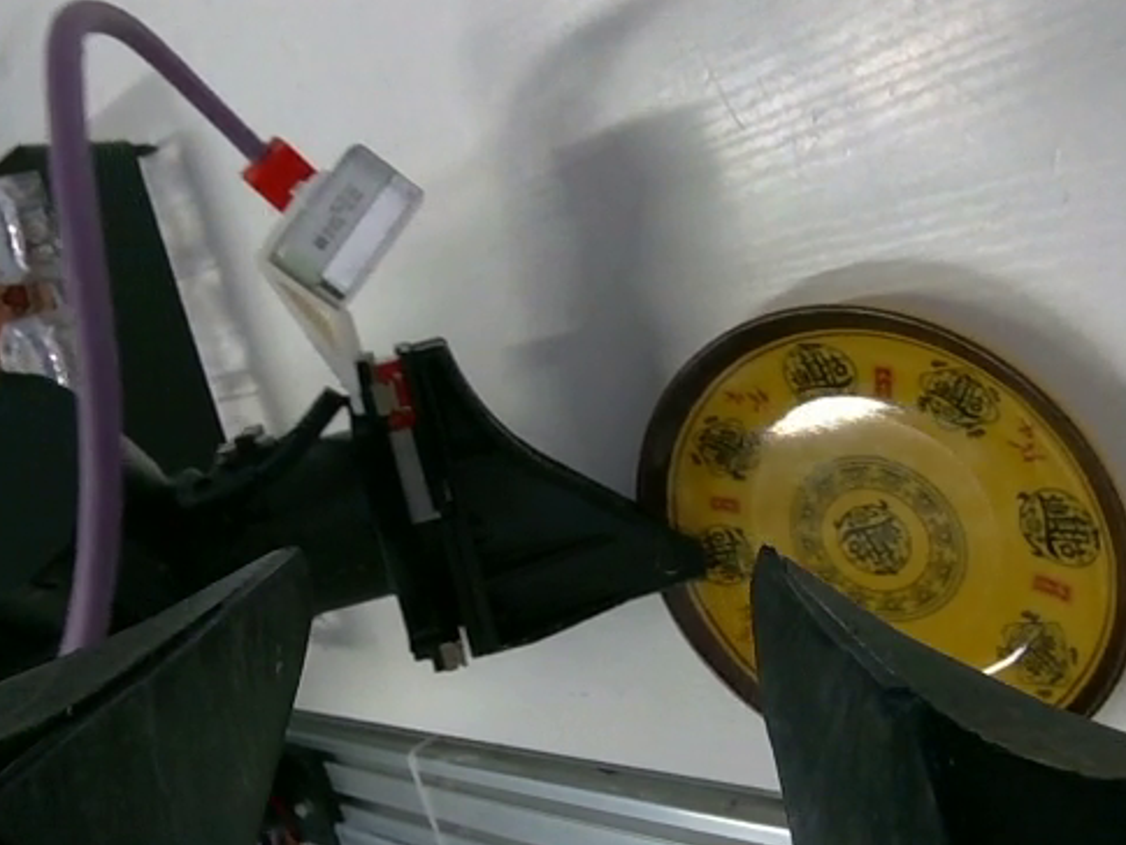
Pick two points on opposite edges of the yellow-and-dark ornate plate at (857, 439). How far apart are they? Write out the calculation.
Physical span ≈ 14.7 cm
Edge pixels: (644, 502), (1124, 513)
Apparent span = √((1124 - 644)² + (513 - 502)²) = 480 px
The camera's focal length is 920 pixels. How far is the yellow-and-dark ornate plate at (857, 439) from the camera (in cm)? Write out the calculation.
Distance from the camera = focal length · physical span / apparent span = 920 · 14.7 / 480 = 28.2 cm
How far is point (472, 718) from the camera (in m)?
0.461
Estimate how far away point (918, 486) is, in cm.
26.5
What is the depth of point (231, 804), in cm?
11.4
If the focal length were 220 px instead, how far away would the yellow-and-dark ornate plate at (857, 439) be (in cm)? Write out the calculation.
Distance from the camera = focal length · physical span / apparent span = 220 · 14.7 / 480 = 6.7 cm
